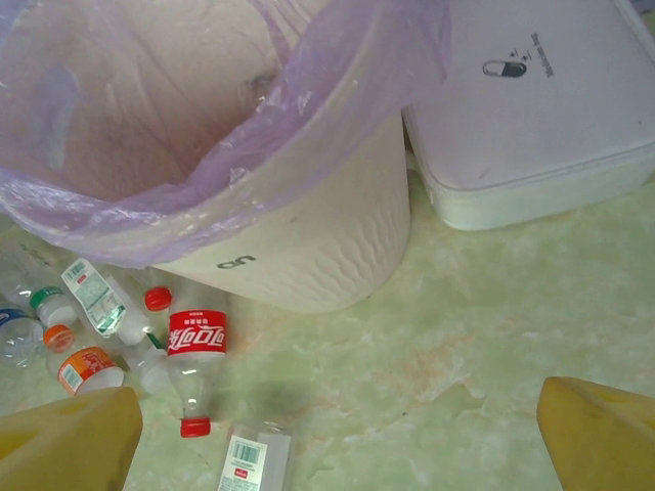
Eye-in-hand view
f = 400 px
* **the bag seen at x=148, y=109 approach depth from the fingertips:** 12.0 inches
* **EE-frame vertical error the bag:** 1.4 inches up
* **L/R of the bag w.r.t. gripper:** left
